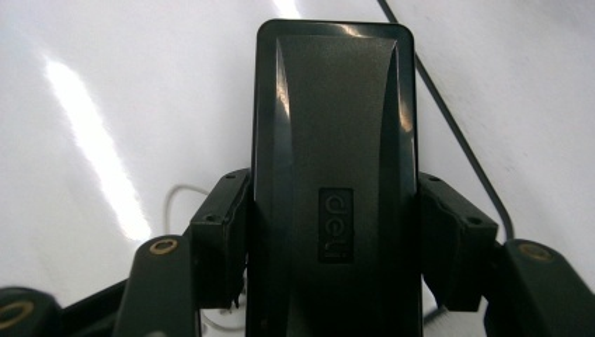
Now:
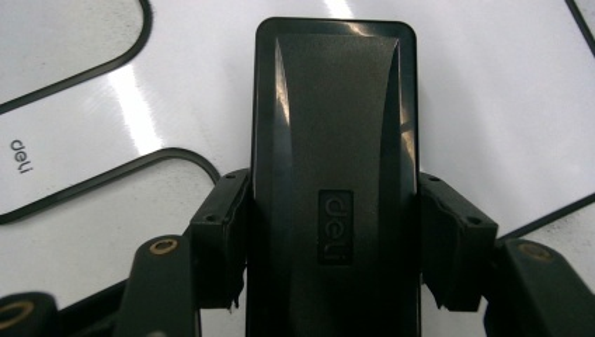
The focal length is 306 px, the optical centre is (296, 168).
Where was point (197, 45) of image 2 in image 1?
[53, 165]
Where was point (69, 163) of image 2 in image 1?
out of view
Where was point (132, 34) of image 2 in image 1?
out of view
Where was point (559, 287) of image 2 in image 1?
on the gripper
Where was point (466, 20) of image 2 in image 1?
hidden
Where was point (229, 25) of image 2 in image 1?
[90, 140]
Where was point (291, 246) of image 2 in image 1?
moved
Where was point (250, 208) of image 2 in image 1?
on the gripper
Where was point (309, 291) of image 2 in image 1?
moved
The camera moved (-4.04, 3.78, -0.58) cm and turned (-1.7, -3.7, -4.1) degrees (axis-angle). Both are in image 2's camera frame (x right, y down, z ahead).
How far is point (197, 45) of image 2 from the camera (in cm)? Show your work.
In image 1: (53, 165)
Lens distortion: small
With the camera's turn undone = (53, 165) rotated by (1.7, 3.7, 4.1) degrees = (84, 140)
Shift in x = 84 - 197 = -113 px
Pixels from centre = 84 - 296 = -212 px
Depth = (focal length · move right - pixels from centre · move ahead) / shift = (306 · (-4.04) - (-212) · (-0.58)) / (-113) = (-1236.24 - 122.96) / (-113) = -1359.2 / (-113) = 12.0 cm
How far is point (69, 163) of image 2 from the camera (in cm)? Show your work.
In image 1: out of view, so can't triangulate
Estimated depth ≈ 11.2 cm
